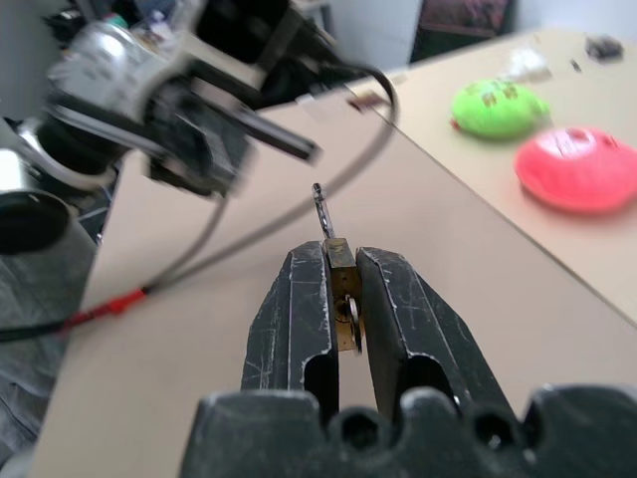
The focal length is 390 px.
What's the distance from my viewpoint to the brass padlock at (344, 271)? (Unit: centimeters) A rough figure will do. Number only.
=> 9
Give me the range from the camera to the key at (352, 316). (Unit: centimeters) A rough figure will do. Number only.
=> 9
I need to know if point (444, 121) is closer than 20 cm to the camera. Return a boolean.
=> false
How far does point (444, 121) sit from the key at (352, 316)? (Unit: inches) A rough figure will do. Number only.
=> 19
